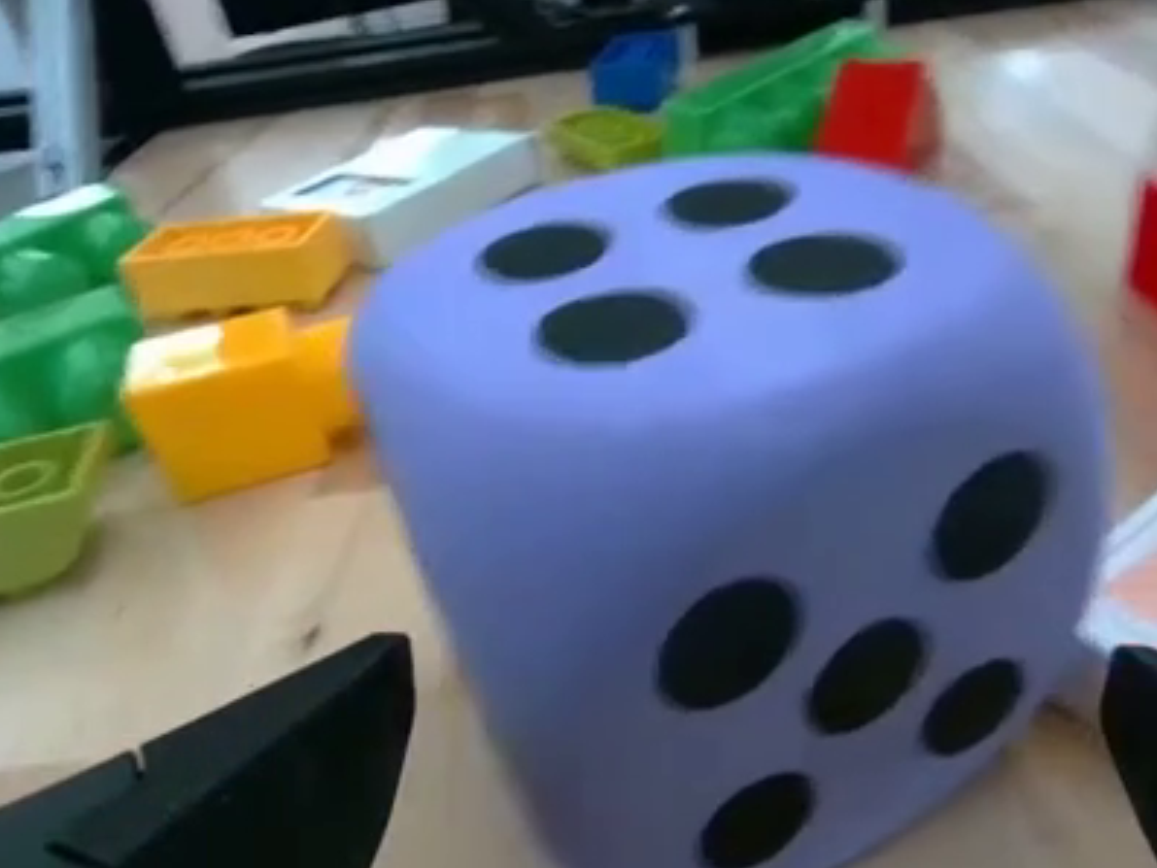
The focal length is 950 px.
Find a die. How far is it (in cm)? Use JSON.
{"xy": [721, 371], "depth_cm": 8.7}
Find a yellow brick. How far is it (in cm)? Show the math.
Location: (237, 435)
Edges: (137, 429), (303, 383)
Apparent span = √((303 - 137)² + (429 - 383)²) = 172 px
Real span ≈ 3.8 cm
Depth = focal length × real span / apparent span = 950 × 3.8 / 172 = 21.0 cm
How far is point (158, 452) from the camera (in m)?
0.22
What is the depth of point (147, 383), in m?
0.21
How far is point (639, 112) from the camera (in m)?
0.46
